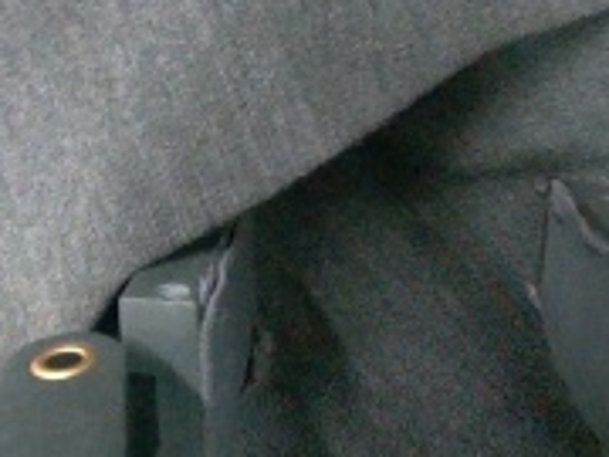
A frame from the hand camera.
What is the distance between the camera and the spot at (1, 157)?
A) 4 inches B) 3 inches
A
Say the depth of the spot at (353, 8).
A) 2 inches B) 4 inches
B
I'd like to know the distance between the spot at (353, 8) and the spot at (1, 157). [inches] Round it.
2 inches.
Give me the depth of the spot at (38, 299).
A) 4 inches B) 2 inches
A
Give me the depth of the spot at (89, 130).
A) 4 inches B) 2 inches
A
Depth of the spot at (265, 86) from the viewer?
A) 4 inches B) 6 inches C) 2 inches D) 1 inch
A
